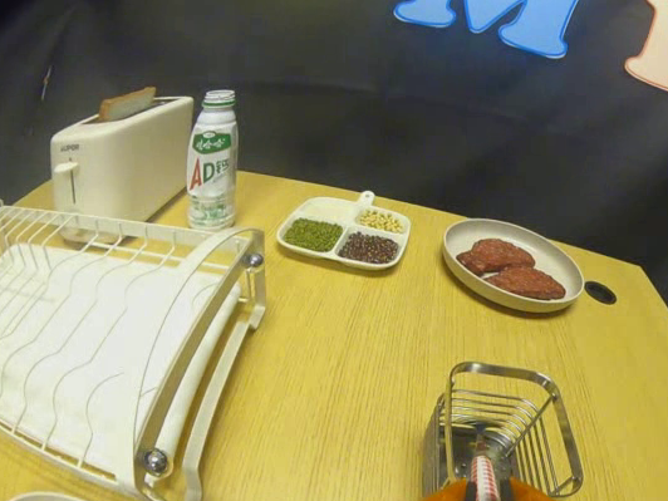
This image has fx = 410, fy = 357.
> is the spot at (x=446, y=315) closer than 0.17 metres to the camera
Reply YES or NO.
NO.
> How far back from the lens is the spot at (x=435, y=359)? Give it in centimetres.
33.6 centimetres.
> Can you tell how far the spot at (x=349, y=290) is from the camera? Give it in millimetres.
421 millimetres.
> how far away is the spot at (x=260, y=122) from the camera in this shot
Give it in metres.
0.800 metres.
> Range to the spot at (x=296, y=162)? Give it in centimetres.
82.7 centimetres.
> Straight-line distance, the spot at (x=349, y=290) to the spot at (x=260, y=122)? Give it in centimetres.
54.3 centimetres.
